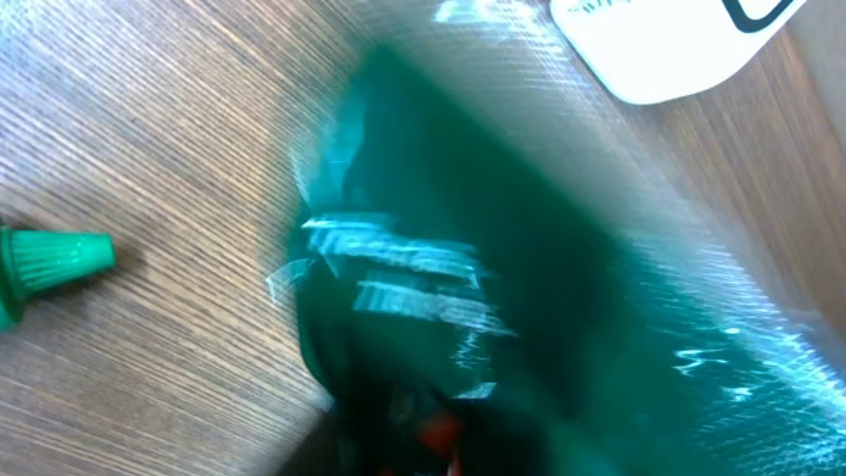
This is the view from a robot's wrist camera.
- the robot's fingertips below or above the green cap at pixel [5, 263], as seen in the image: Below.
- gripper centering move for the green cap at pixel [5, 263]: Left: 12 centimeters, then up: 1 centimeter.
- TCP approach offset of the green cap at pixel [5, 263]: 6 centimeters.
